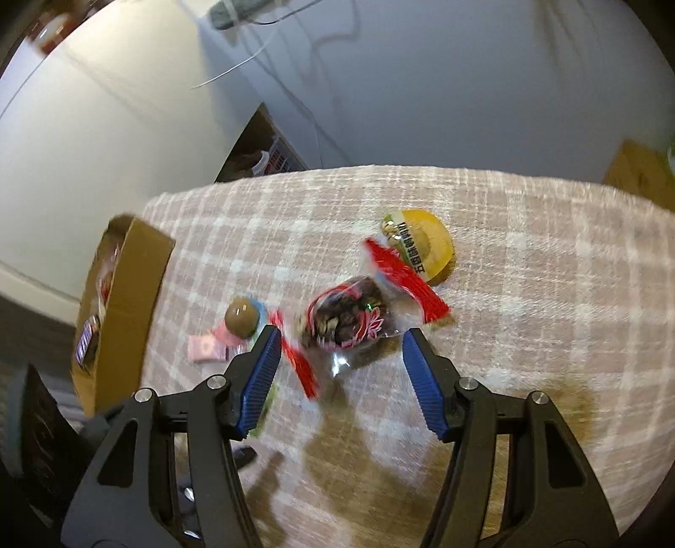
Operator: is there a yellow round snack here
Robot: Yes.
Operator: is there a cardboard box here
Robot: Yes.
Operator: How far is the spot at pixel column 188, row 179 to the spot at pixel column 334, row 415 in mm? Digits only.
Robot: 534
